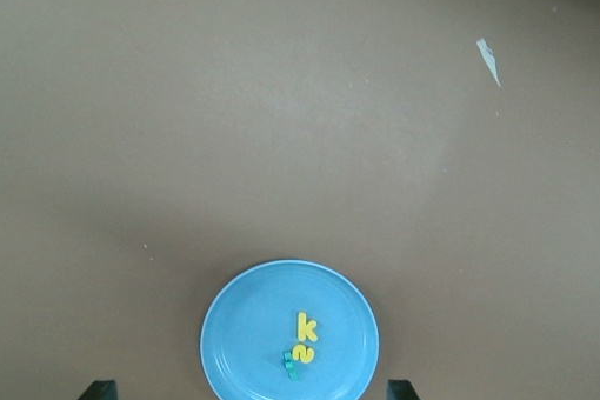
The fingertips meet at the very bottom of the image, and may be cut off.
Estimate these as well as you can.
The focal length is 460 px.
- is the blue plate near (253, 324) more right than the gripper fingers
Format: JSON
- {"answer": false}
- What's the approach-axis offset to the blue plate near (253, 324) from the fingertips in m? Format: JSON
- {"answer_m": 0.349}
